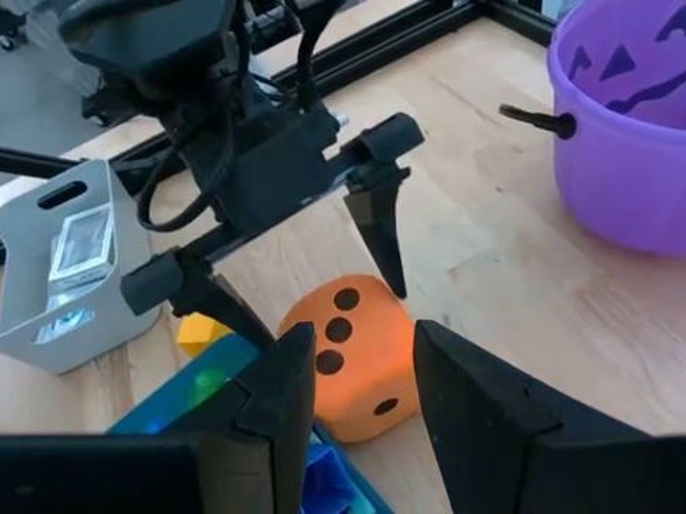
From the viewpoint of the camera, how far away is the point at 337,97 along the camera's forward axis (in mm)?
578

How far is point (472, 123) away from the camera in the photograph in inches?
19.18

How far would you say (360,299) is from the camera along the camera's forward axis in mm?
293

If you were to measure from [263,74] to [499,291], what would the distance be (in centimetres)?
45.3

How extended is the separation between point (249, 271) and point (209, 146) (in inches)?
8.41

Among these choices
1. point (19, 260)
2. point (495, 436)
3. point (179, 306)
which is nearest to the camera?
point (495, 436)

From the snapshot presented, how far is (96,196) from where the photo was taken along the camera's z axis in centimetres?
49.1

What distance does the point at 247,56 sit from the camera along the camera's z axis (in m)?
0.25

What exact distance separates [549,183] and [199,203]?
312mm

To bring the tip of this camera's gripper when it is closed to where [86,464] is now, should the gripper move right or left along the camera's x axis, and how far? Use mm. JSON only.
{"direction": "left", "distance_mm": 24}

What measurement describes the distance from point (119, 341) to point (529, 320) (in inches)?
13.84

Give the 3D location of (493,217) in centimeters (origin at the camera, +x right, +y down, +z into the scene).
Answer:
(13.0, -3.4, 40.6)

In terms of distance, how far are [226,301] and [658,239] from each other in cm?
28.6

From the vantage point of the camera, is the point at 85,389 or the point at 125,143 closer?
the point at 85,389

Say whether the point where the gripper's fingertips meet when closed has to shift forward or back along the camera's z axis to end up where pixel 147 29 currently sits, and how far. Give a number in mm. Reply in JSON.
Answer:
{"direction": "forward", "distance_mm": 56}

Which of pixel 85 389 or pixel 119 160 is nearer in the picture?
pixel 85 389

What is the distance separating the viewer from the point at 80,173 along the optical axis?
18.93 inches

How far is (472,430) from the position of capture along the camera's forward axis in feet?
0.24

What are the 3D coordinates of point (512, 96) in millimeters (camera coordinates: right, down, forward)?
(178, -170, 497)

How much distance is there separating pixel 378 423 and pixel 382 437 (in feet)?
0.09

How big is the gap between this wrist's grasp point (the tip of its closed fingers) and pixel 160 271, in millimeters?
156

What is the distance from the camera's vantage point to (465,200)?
0.43m

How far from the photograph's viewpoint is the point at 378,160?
10.10 inches

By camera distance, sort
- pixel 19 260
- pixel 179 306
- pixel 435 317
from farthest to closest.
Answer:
pixel 19 260, pixel 435 317, pixel 179 306

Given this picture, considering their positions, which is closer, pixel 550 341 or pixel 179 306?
pixel 179 306

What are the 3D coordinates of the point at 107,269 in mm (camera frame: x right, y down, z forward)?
(-228, 12, 434)

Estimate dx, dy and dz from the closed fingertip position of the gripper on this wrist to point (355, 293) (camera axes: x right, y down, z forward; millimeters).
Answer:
(3, 4, 186)
